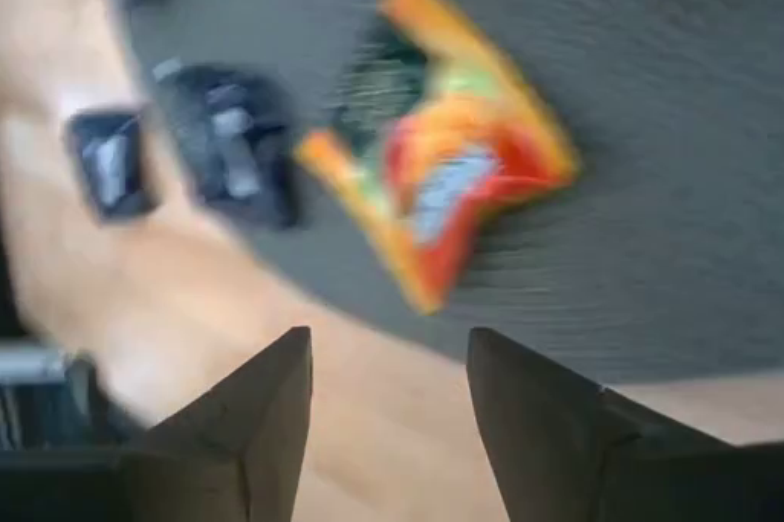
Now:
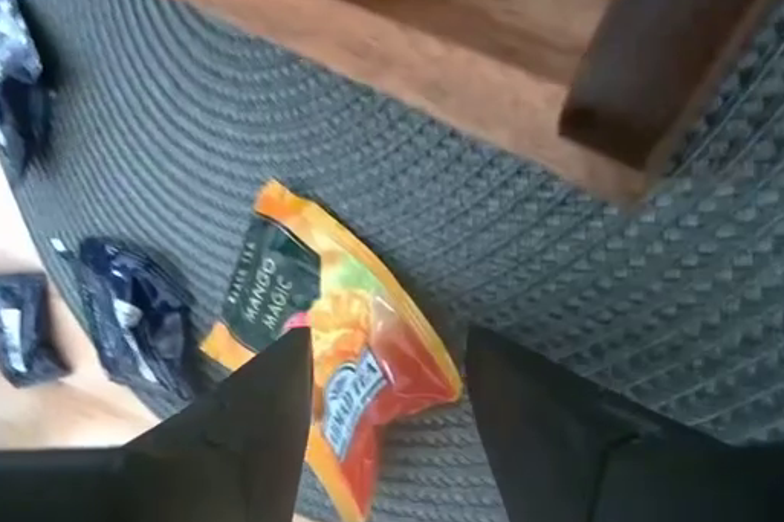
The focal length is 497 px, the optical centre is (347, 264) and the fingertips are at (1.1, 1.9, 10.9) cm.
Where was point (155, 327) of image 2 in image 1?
[251, 147]
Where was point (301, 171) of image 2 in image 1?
out of view
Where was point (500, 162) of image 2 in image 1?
out of view
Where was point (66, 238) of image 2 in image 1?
[171, 63]
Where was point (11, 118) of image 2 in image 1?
out of view
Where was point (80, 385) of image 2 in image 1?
[168, 222]
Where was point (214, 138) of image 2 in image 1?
out of view
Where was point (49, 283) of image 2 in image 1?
[146, 120]
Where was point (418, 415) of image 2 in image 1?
[525, 206]
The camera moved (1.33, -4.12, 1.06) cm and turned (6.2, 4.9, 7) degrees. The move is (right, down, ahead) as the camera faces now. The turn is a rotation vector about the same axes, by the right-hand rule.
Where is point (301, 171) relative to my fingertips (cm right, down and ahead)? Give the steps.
Match in image 1: out of view, so can't triangulate
Estimated depth ≈ 13.2 cm
Right of the camera = (x - centre x) × depth / focal length = (301 - 347) × 13.2 / 497 = -1.2 cm
Down from the camera = (y - centre y) × depth / focal length = (171 - 264) × 13.2 / 497 = -2.5 cm
From the fingertips = (right, down, depth) - fingertips = (-1.2, -2.5, 13.2) - (1.1, 1.9, 10.9) = (-2.3, -4.4, 2.3) cm
Is that point where the fingertips would close? no
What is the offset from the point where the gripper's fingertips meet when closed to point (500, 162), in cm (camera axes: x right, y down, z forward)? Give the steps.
Match in image 1: out of view, so can't triangulate
Estimated depth ≈ 10.2 cm
Right of the camera = (x - centre x) × depth / focal length = (500 - 347) × 10.2 / 497 = 3.1 cm
Down from the camera = (y - centre y) × depth / focal length = (162 - 264) × 10.2 / 497 = -2.1 cm
From the fingertips = (right, down, depth) - fingertips = (3.1, -2.1, 10.2) - (1.1, 1.9, 10.9) = (2.0, -4.0, -0.7) cm
Is that point where the fingertips would close? no
